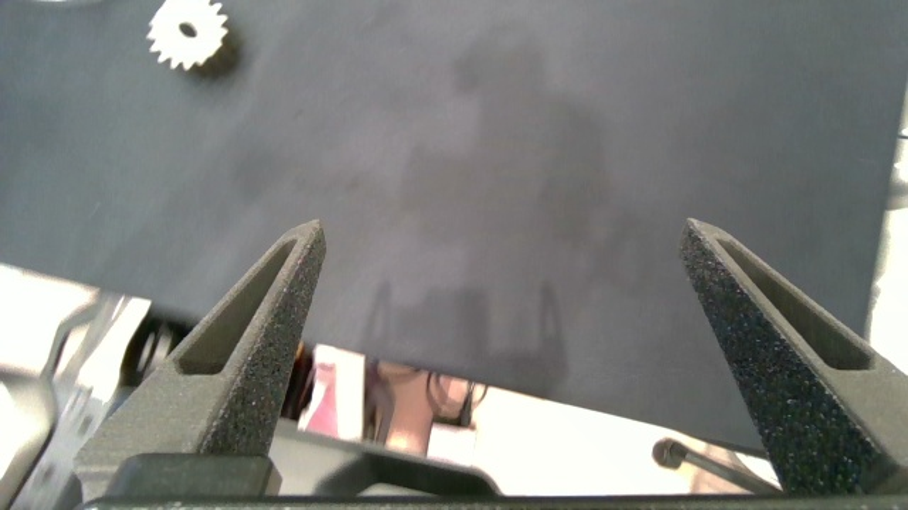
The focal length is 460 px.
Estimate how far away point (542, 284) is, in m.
0.304
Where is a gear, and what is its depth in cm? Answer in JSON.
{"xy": [187, 34], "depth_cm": 27.6}
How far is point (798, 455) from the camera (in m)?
0.080
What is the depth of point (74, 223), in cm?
28.8
